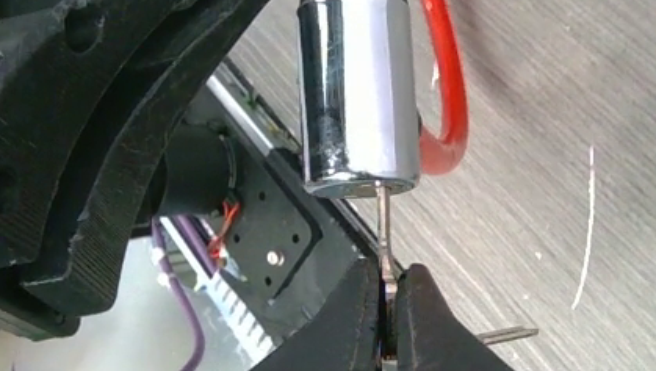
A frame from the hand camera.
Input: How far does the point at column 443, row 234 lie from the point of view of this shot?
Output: roughly 37.3 cm
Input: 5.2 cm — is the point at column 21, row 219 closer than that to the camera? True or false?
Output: false
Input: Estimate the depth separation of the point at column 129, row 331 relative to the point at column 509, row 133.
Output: roughly 24.2 cm
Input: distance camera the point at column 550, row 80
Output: roughly 32.5 cm
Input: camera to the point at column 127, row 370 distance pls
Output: roughly 59.0 cm
